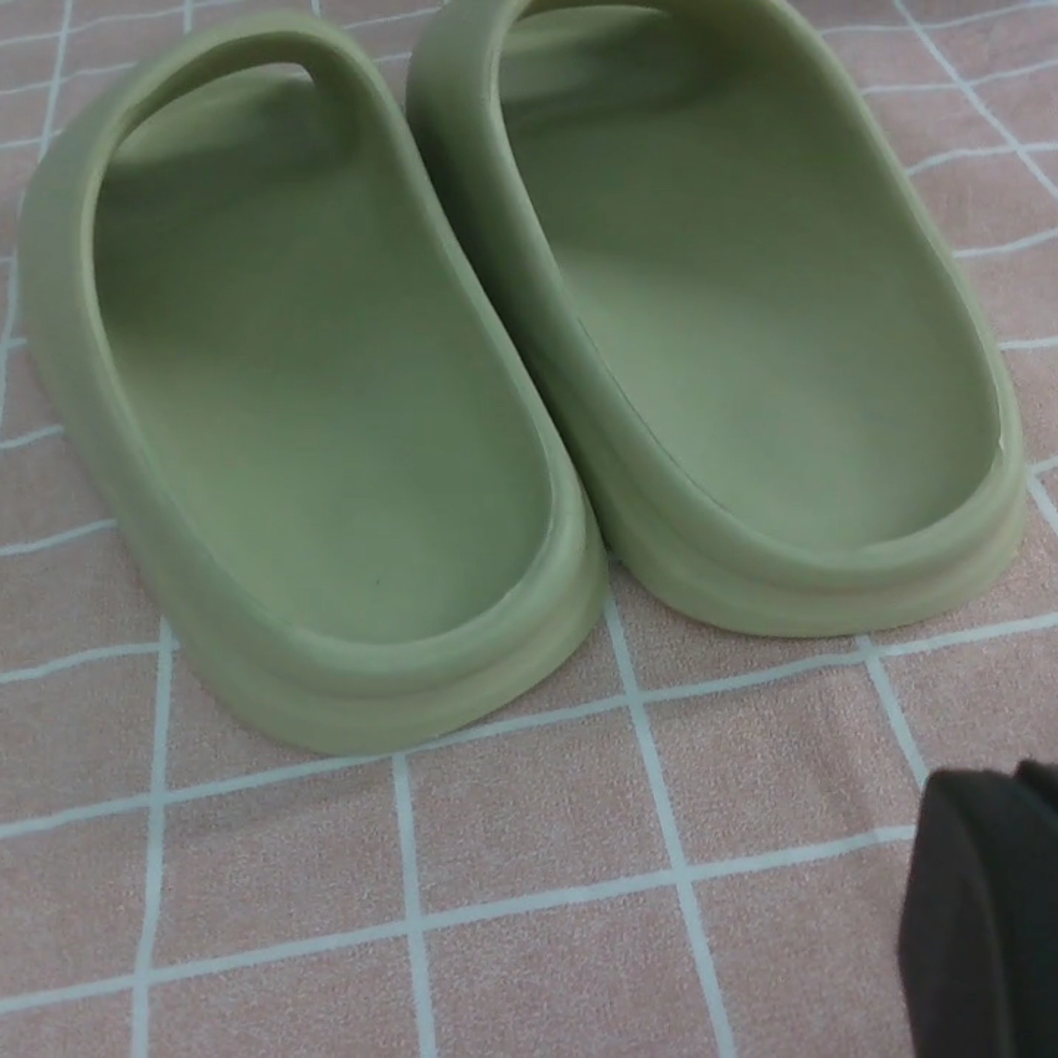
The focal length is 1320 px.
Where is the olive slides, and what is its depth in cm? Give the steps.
Position in the image: (498, 340)
Edge pixels: (101, 491), (489, 302)
Size in the image = sqrt((489 - 101)**2 + (491 - 302)**2) = 432 px
Actual size ~ 9.6 cm
Distance from the camera = focal length * actual size / size in the image = 1320 * 9.6 / 432 = 29.3 cm
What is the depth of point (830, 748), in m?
0.26
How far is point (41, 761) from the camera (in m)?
0.28
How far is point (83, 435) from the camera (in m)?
0.30
